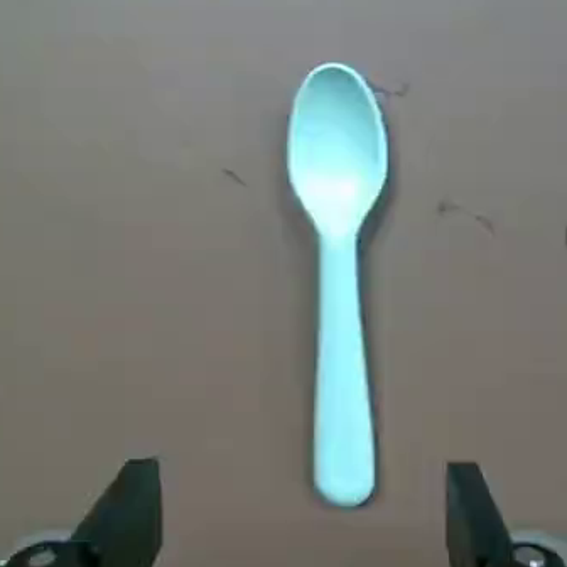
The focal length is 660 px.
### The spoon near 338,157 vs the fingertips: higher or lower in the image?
higher

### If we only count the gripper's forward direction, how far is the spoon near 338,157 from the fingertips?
approximately 73 mm

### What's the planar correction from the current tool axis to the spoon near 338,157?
right 7 mm and up 78 mm

